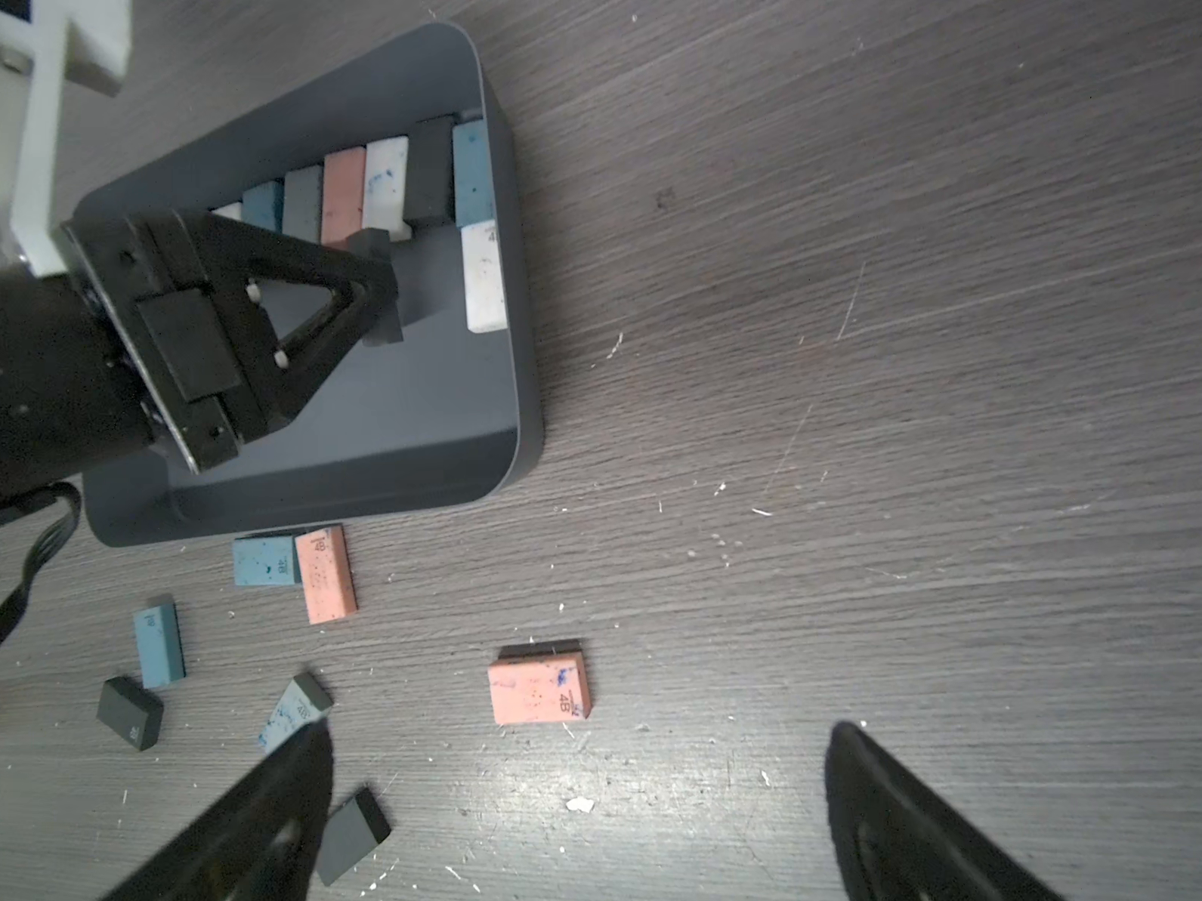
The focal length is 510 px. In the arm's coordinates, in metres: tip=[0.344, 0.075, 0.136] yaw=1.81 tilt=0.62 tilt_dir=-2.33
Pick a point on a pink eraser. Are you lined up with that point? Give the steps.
Pink eraser: pixel (539, 687)
Where the gripper would land if it went straight down: (703, 601)
Offset right in the image ≈ -0.072 m
Offset up in the image ≈ -0.040 m
Image right, in the arm's axes = (cos(yaw), sin(yaw)) = (cos(1.81), sin(1.81)) = (-0.237, 0.972)
Image up, in the arm's axes = (-sin(yaw), cos(yaw)) = (-0.972, -0.237)
Move = offset right · image right + offset up · image up = -0.072 · (-0.237, 0.972) + (-0.040) · (-0.972, -0.237) = (0.056, -0.061) m
Goal = tip + move = (0.344, 0.075) + (0.056, -0.061) = (0.400, 0.014) m
Distance to move = √(0.056² + (-0.061)²) = 0.083 m
Lined up (within 0.02 m)? 0.083 ≥ 0.02, so no
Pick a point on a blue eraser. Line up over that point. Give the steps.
Blue eraser: pixel (156, 627)
Where the gripper would land if it went straight down: (703, 601)
Offset right in the image ≈ -0.335 m
Offset up in the image ≈ -0.042 m
Image right, in the arm's axes = (cos(yaw), sin(yaw)) = (cos(1.81), sin(1.81)) = (-0.237, 0.972)
Image up, in the arm's axes = (-sin(yaw), cos(yaw)) = (-0.972, -0.237)
Move = offset right · image right + offset up · image up = -0.335 · (-0.237, 0.972) + (-0.042) · (-0.972, -0.237) = (0.120, -0.316) m
Goal = tip + move = (0.344, 0.075) + (0.120, -0.316) = (0.464, -0.241) m
Distance to move = √(0.120² + (-0.316)²) = 0.338 m
Already lined up (within 0.02 m)? 0.338 ≥ 0.02, so no
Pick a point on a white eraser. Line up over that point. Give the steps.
White eraser: pixel (479, 237)
Where the gripper would land if it went straight down: (703, 601)
Offset right in the image ≈ -0.100 m
Offset up in the image ≈ 0.151 m
Image right, in the arm's axes = (cos(yaw), sin(yaw)) = (cos(1.81), sin(1.81)) = (-0.237, 0.972)
Image up, in the arm's axes = (-sin(yaw), cos(yaw)) = (-0.972, -0.237)
Move = offset right · image right + offset up · image up = -0.100 · (-0.237, 0.972) + 0.151 · (-0.972, -0.237) = (-0.123, -0.133) m
Goal = tip + move = (0.344, 0.075) + (-0.123, -0.133) = (0.221, -0.058) m
Distance to move = √((-0.123)² + (-0.133)²) = 0.181 m
Already lined up (within 0.02 m)? 0.181 ≥ 0.02, so no
